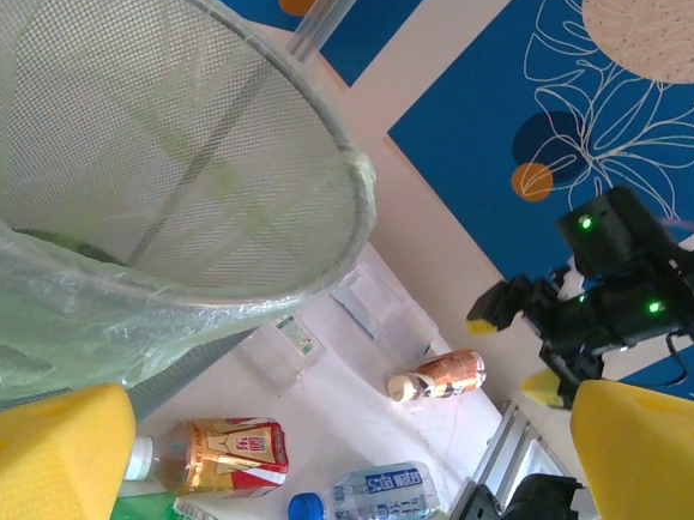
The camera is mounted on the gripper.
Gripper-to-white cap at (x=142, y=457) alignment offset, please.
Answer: 6.0 in left, then 9.0 in down
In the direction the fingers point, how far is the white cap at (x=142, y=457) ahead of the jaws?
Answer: ~6.7 in
